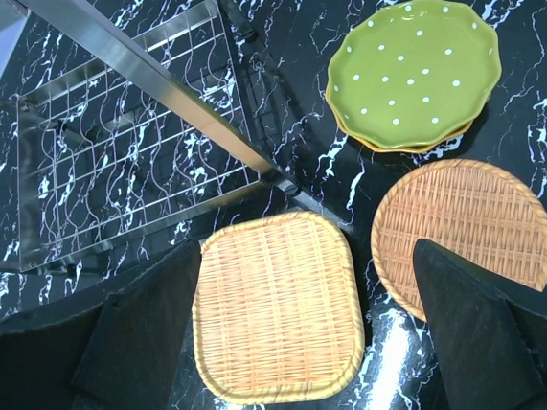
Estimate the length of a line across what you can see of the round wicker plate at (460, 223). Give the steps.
Real size ≈ 17.6 cm
Edges: (372, 255), (545, 212)
Size in the image = sqrt((545 - 372)^2 + (255 - 212)^2) = 178 px
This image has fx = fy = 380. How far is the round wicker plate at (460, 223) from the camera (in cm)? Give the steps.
Depth = focal length * real size / size in the image = 380 * 17.6 / 178 = 37.6 cm
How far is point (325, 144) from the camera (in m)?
0.486
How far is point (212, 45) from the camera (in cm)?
58.4
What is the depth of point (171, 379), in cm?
11.9
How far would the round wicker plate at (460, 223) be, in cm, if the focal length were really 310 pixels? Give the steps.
Depth = focal length * real size / size in the image = 310 * 17.6 / 178 = 30.7 cm
